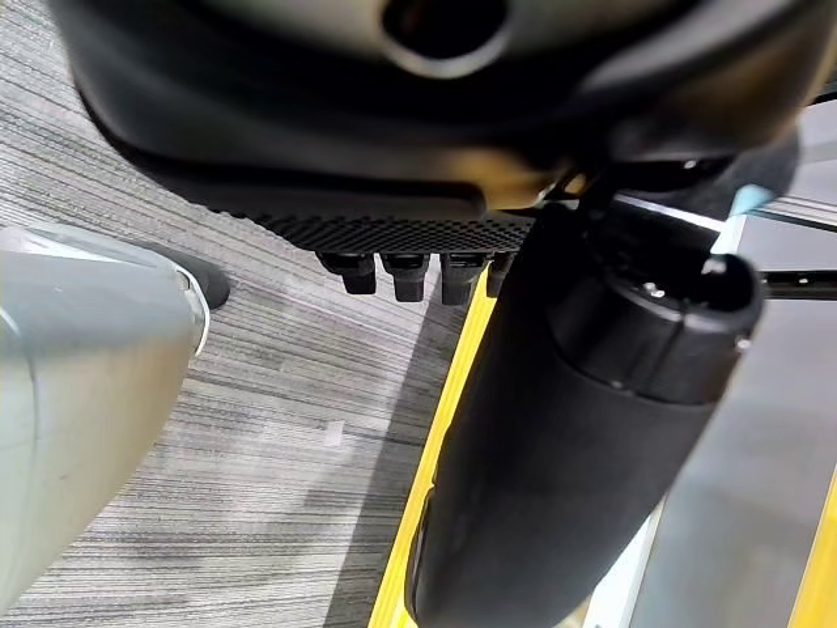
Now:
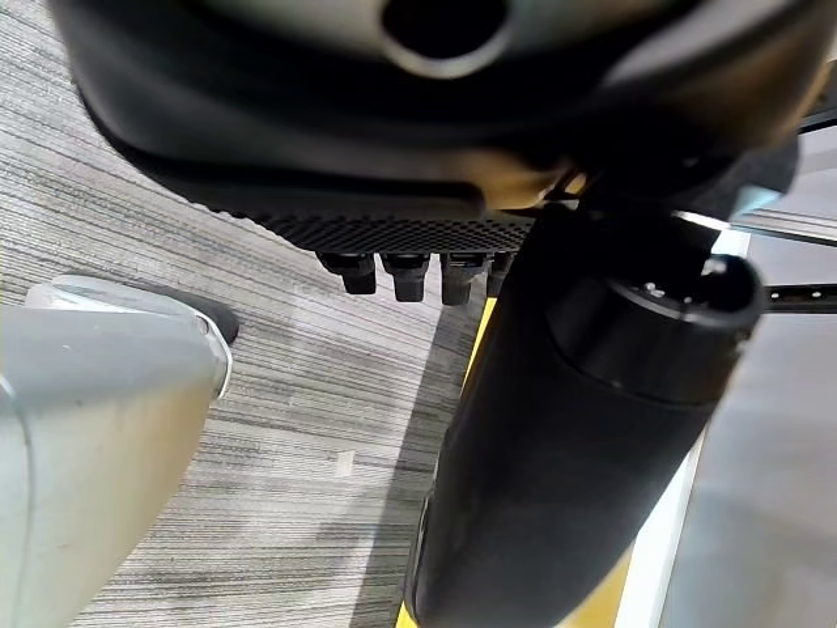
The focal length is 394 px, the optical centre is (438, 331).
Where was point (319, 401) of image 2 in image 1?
[310, 369]
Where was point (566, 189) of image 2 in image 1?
on the gripper
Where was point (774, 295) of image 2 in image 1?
[765, 280]
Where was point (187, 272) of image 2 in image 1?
[178, 231]
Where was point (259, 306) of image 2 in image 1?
[251, 270]
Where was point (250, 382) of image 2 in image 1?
[240, 347]
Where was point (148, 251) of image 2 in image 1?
[138, 207]
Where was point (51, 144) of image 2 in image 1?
[41, 90]
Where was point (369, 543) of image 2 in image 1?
[356, 512]
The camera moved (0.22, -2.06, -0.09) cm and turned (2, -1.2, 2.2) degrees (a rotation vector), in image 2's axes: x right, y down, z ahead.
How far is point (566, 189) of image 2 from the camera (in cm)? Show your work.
Same point in image 1: it moves with the camera, so can't triangulate
Estimated depth ≈ 6.2 cm
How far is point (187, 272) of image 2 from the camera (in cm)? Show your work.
Same point in image 1: (178, 231)
Lens distortion: small
Corrected for the turn = (178, 231) rotated by (-2, 1.2, -2.2) degrees = (188, 256)
Disparity in y = 256 - 272 = -16 px
Pixels from centre = 256 - 331 = -75 px
Depth = (focal length * move down - pixels from centre * move ahead) / disparity = (394 * (-2.06) - (-75) * (-0.09)) / (-16) = (-811.64 - 6.75) / (-16) = -818.39 / (-16) = 51.1 cm
